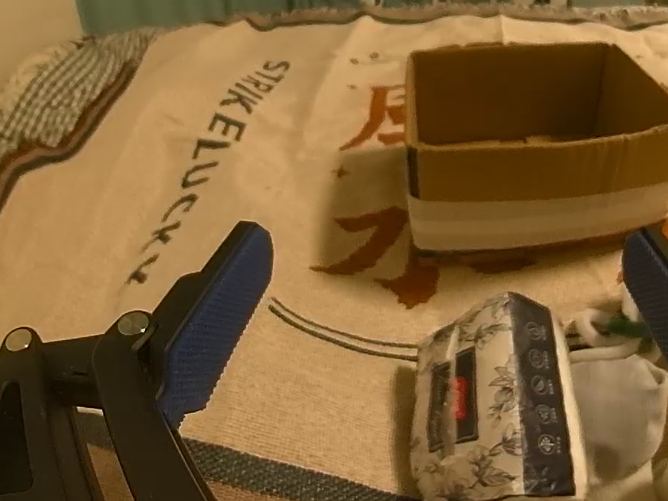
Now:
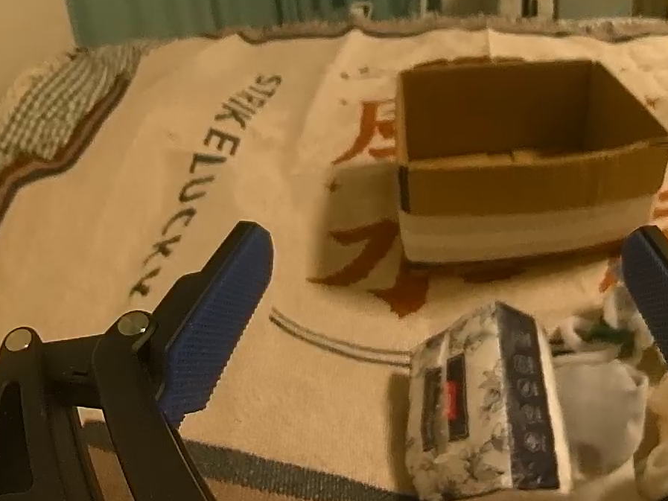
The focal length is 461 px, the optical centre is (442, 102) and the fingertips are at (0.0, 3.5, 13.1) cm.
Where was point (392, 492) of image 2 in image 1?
[394, 495]
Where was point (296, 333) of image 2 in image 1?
[297, 324]
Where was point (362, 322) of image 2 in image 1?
[367, 313]
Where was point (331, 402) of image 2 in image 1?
[331, 397]
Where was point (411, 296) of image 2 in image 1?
[420, 286]
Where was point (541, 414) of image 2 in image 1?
[557, 414]
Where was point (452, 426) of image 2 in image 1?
[460, 425]
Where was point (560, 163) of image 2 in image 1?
[577, 146]
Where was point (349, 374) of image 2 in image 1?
[352, 368]
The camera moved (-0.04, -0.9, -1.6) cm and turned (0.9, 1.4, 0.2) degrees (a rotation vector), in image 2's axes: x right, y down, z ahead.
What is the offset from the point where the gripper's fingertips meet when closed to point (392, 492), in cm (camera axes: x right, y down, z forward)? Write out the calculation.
Match in image 1: (394, 495)
Lens distortion: too large to triangulate
Depth ≈ 17.8 cm
Right of the camera ≈ -2.7 cm
Down from the camera ≈ 20.7 cm
From the fingertips = (right, down, depth) − fingertips = (-2.7, 20.7, 17.8) − (0.0, 3.5, 13.1) = (-2.7, 17.2, 4.7) cm
Between the fingers? no
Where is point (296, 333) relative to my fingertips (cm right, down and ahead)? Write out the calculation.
Match in image 1: (297, 324)
Lens distortion: too large to triangulate
Depth ≈ 27.0 cm
Right of the camera ≈ -9.8 cm
Down from the camera ≈ 15.4 cm
From the fingertips = (right, down, depth) − fingertips = (-9.8, 15.4, 27.0) − (0.0, 3.5, 13.1) = (-9.8, 11.9, 13.9) cm
Between the fingers? no
